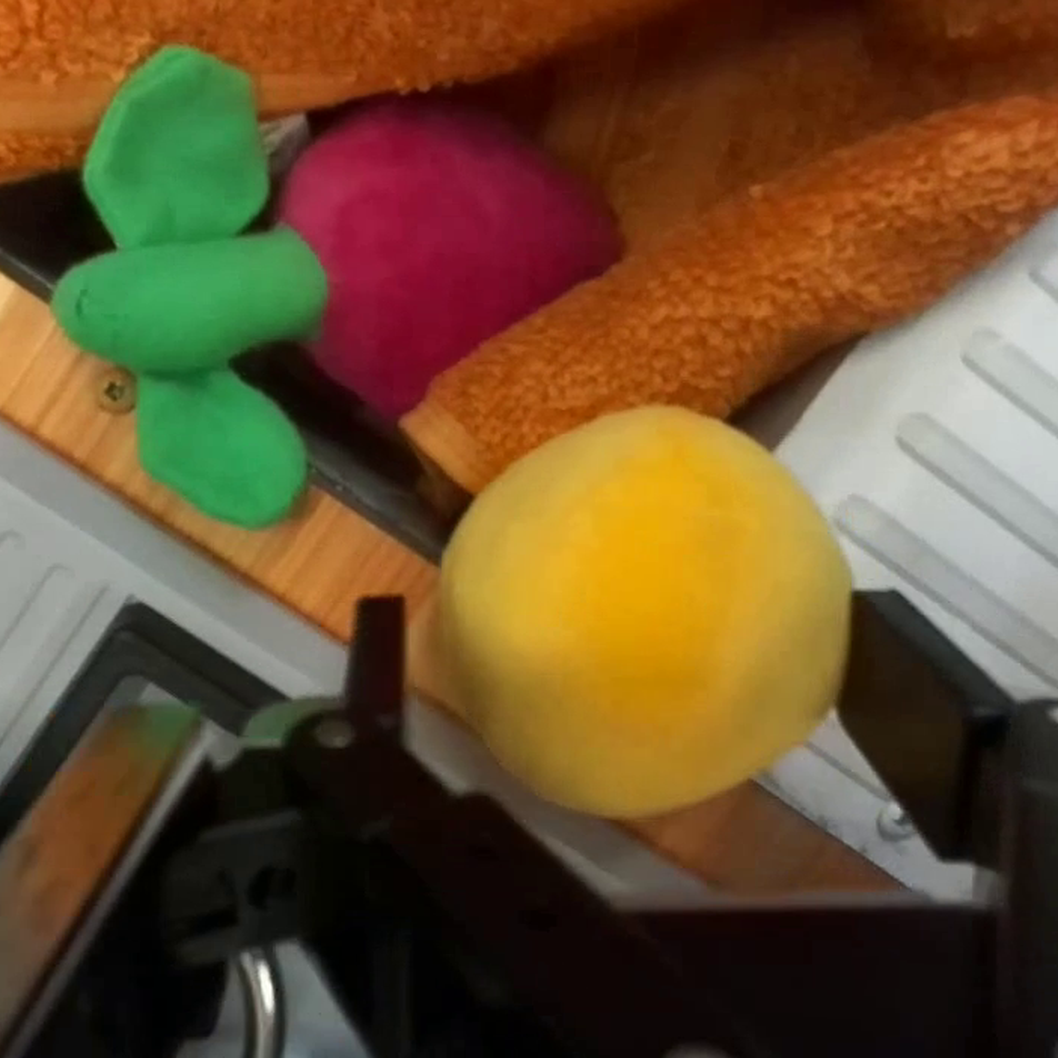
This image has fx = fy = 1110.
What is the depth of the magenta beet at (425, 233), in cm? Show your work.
True size: about 4.6 cm
Endpoints: (341, 117), (498, 333)
Apparent size = sqrt((498 - 341)^2 + (333 - 117)^2) = 267 px
Depth = focal length * true size / apparent size = 1110 * 4.6 / 267 = 19.1 cm
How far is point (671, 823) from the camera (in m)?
0.214
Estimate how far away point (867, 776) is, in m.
0.210
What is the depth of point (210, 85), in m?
0.170
